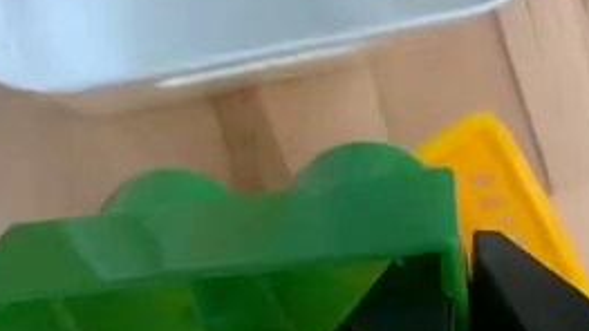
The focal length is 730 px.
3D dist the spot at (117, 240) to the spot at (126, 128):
13.6 centimetres
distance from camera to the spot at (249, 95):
24.0 centimetres
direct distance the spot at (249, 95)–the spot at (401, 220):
15.4 centimetres
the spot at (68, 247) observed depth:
10.1 centimetres
